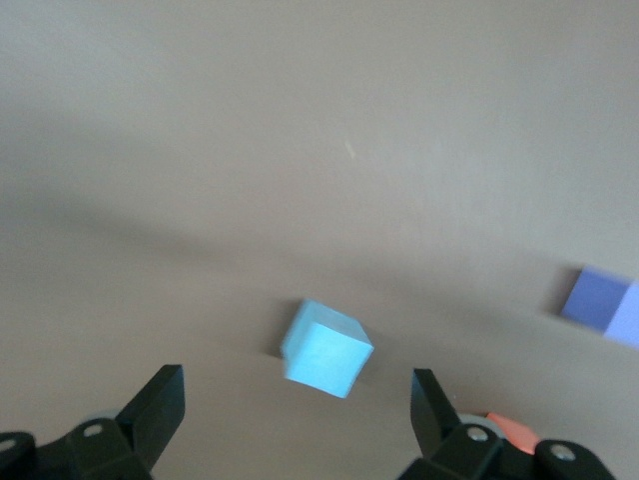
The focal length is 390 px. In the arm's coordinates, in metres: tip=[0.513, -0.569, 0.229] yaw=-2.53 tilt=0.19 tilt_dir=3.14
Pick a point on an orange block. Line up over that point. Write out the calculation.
Orange block: pixel (520, 434)
Where the gripper would land: (276, 263)
Gap right in the image ≈ 0.269 m
Gap up in the image ≈ -0.209 m
Image right, in the arm's axes = (cos(yaw), sin(yaw)) = (cos(-2.53), sin(-2.53)) = (-0.819, -0.574)
Image up, in the arm's axes = (-sin(yaw), cos(yaw)) = (0.574, -0.819)
Move = gap right × image right + gap up × image up = 0.269 × (-0.819, -0.574) + (-0.209) × (0.574, -0.819) = (-0.340, 0.017) m
Goal = tip + move = (0.513, -0.569) + (-0.340, 0.017) = (0.173, -0.552) m
Distance to move = √((-0.340)² + 0.017²) = 0.340 m
Lined up before moving (within 0.02 m)? 0.340 ≥ 0.02, so no
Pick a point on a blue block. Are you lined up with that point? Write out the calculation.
Blue block: pixel (326, 347)
Where the gripper would land: (276, 263)
Gap right in the image ≈ 0.039 m
Gap up in the image ≈ -0.061 m
Image right, in the arm's axes = (cos(yaw), sin(yaw)) = (cos(-2.53), sin(-2.53)) = (-0.819, -0.574)
Image up, in the arm's axes = (-sin(yaw), cos(yaw)) = (0.574, -0.819)
Move = gap right × image right + gap up × image up = 0.039 × (-0.819, -0.574) + (-0.061) × (0.574, -0.819) = (-0.067, 0.028) m
Goal = tip + move = (0.513, -0.569) + (-0.067, 0.028) = (0.446, -0.541) m
Distance to move = √((-0.067)² + 0.028²) = 0.073 m
Lined up (within 0.02 m)? 0.073 ≥ 0.02, so no
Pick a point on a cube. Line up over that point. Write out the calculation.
Cube: pixel (602, 302)
Where the gripper would land: (276, 263)
Gap right in the image ≈ 0.338 m
Gap up in the image ≈ -0.050 m
Image right, in the arm's axes = (cos(yaw), sin(yaw)) = (cos(-2.53), sin(-2.53)) = (-0.819, -0.574)
Image up, in the arm's axes = (-sin(yaw), cos(yaw)) = (0.574, -0.819)
Move = gap right × image right + gap up × image up = 0.338 × (-0.819, -0.574) + (-0.050) × (0.574, -0.819) = (-0.306, -0.153) m
Goal = tip + move = (0.513, -0.569) + (-0.306, -0.153) = (0.207, -0.722) m
Distance to move = √((-0.306)² + (-0.153)²) = 0.342 m
Lined up before moving (within 0.02 m)? 0.342 ≥ 0.02, so no
